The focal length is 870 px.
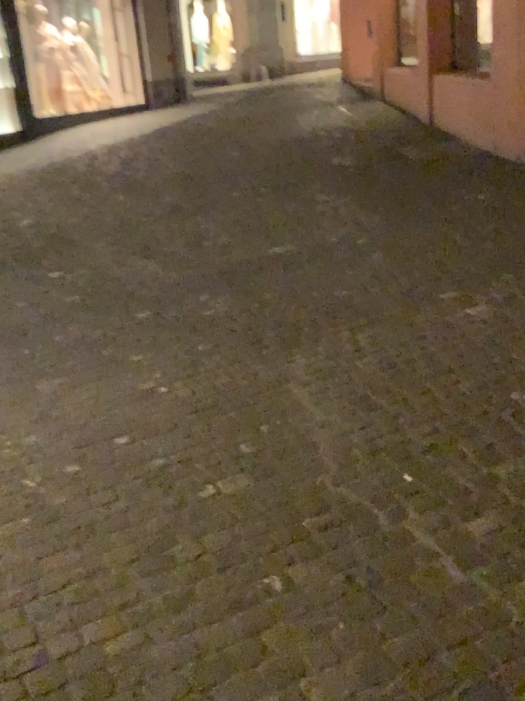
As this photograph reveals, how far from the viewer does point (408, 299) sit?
4557 millimetres

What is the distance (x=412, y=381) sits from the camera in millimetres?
3534

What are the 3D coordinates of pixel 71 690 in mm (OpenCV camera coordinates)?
(-452, 802, 2087)

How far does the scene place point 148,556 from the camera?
260 centimetres

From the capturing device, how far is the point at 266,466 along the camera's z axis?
3045 mm

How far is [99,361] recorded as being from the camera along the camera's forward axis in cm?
445

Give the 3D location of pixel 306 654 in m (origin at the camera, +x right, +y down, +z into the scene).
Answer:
(0.10, 0.71, 2.07)

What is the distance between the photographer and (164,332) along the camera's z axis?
15.5ft

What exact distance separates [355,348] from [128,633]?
2045mm

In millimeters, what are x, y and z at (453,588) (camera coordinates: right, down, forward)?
(481, 599, 2213)

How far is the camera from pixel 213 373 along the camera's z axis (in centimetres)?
402

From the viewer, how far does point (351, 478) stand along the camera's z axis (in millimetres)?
2860

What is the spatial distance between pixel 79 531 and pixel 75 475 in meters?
0.45

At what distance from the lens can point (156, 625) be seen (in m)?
2.27
